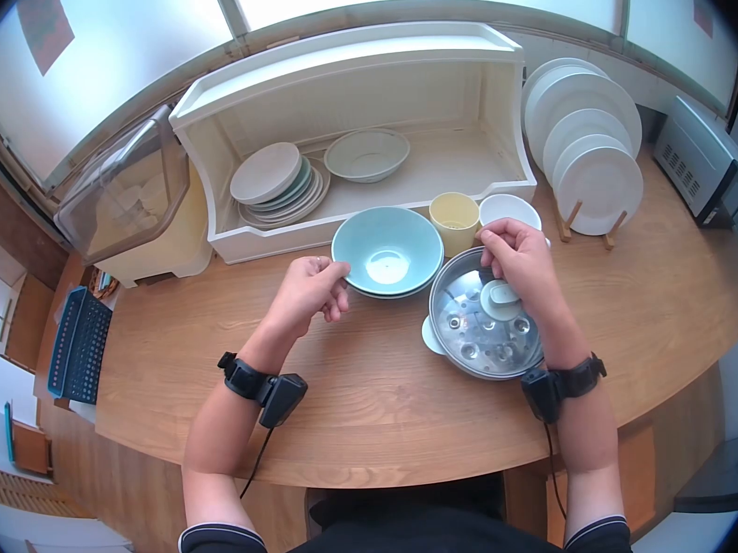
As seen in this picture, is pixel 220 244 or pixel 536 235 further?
pixel 220 244

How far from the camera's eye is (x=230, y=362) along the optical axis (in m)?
0.279

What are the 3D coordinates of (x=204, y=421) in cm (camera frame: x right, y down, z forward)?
(-18.0, 15.9, 25.1)

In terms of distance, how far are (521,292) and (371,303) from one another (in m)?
0.218

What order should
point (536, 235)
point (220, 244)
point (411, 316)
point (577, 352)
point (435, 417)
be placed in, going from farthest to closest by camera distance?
point (220, 244), point (411, 316), point (435, 417), point (536, 235), point (577, 352)

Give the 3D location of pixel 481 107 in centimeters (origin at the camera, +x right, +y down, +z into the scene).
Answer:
(24.7, -36.7, 51.6)

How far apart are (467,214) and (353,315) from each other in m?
0.292

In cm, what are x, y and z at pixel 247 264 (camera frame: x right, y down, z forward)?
(-22.1, -2.2, 49.4)

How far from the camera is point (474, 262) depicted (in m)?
0.370

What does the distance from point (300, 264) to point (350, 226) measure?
0.353ft

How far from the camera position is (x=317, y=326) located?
16.64 inches

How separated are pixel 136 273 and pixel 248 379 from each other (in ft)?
1.548

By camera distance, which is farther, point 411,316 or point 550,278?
point 411,316

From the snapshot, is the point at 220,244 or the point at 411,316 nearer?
the point at 411,316

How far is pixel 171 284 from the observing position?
0.500 meters

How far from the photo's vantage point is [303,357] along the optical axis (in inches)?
15.70

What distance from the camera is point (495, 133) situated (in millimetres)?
499

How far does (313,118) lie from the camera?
54.6cm

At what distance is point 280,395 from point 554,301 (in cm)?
30.3

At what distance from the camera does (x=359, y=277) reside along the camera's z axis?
1.372ft

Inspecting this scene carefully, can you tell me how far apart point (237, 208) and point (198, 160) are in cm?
14.7

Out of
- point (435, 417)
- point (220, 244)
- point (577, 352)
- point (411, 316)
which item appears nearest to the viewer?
point (577, 352)

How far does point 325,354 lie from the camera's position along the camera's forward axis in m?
0.394
